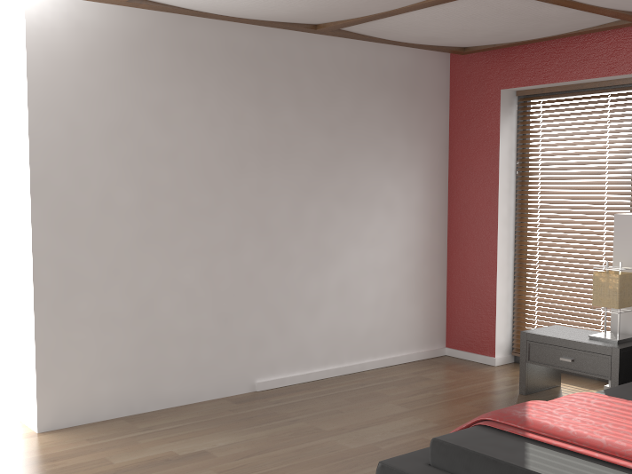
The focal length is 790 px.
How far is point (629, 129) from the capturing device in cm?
541

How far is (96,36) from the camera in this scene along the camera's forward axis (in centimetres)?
447

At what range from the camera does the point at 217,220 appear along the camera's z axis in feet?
16.6

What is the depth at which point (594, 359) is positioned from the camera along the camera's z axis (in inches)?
191

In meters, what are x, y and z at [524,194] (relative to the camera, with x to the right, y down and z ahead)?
(1.59, -0.32, 6.12)

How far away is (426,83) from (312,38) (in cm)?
116

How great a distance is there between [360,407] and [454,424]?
2.05 ft

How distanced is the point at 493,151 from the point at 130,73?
285cm

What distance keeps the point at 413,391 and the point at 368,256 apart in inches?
43.5

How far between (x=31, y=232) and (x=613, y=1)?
3354 millimetres

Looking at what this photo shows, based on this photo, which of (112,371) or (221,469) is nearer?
(221,469)

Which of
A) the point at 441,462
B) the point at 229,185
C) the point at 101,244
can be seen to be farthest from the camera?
the point at 229,185

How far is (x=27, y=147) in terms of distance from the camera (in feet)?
14.0

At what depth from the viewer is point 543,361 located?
5.14 m

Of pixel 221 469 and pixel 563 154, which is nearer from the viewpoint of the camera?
pixel 221 469

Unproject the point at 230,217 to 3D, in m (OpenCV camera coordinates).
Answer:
(-0.56, -0.12, 5.11)

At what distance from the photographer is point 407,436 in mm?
4380

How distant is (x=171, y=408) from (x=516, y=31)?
3154mm

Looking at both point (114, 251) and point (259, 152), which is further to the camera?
point (259, 152)

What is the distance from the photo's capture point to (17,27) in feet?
14.1

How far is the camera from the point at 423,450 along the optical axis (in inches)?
141

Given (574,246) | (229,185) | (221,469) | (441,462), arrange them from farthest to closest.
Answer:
(574,246)
(229,185)
(221,469)
(441,462)

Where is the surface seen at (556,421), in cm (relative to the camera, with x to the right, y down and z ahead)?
(105, 80, 347)
